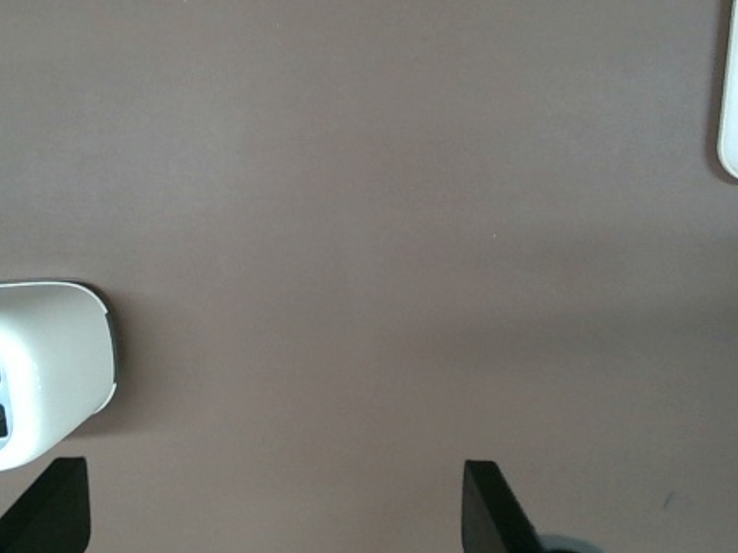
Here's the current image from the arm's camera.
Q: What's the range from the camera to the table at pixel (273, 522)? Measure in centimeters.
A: That's 64.0 centimeters.
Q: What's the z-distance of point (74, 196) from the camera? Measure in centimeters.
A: It's about 59.1 centimeters away.
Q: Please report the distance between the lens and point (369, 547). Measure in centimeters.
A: Around 64.7 centimeters.
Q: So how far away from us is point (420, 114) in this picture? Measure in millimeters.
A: Looks like 599 millimeters.
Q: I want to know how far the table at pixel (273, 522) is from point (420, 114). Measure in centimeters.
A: I'd say 42.8 centimeters.
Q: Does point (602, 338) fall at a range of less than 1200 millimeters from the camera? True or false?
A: True
